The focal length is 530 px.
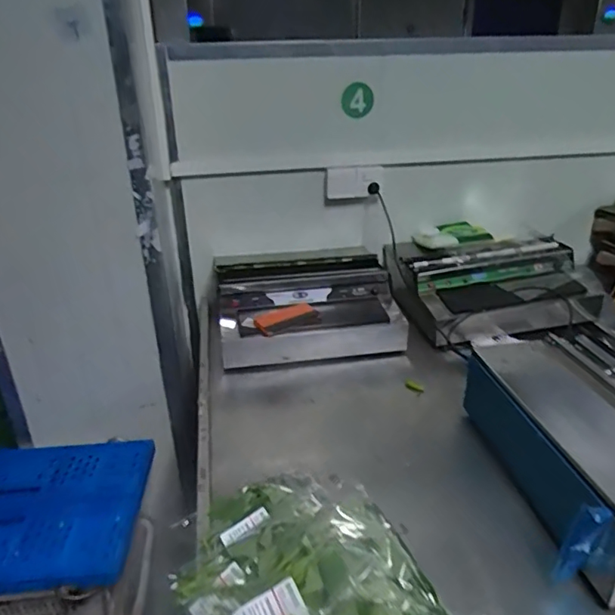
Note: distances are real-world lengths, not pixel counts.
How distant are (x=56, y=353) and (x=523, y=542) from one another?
1135 mm

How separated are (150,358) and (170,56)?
2.558 ft

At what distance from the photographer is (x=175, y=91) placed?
4.563ft

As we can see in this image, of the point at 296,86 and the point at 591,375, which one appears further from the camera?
the point at 296,86

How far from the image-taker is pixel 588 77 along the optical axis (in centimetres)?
156.5

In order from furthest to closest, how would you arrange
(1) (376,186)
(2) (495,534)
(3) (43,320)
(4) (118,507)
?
(1) (376,186) → (3) (43,320) → (4) (118,507) → (2) (495,534)

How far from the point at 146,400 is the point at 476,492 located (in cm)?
86.0

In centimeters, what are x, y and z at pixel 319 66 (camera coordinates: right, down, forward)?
(3.4, -65.7, 143.8)

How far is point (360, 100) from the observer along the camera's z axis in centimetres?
151.2

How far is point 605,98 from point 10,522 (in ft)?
6.409

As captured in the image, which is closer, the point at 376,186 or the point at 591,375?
the point at 591,375

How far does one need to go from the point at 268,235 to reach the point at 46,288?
0.662 m

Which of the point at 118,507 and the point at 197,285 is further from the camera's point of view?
the point at 197,285

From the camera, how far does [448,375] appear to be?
1.347 metres

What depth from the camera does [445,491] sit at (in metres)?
0.995

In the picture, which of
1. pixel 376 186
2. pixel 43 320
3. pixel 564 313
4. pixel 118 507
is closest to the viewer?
pixel 118 507

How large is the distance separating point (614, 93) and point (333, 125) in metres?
0.856

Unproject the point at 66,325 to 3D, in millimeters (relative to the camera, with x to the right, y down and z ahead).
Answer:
(-602, 44, 1320)

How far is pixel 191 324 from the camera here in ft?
5.524

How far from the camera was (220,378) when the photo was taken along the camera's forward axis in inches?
51.94

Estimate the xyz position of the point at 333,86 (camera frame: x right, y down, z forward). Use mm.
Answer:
(73, -618, 1477)

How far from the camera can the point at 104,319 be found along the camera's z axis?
131.7cm

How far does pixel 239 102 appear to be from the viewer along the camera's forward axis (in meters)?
1.434
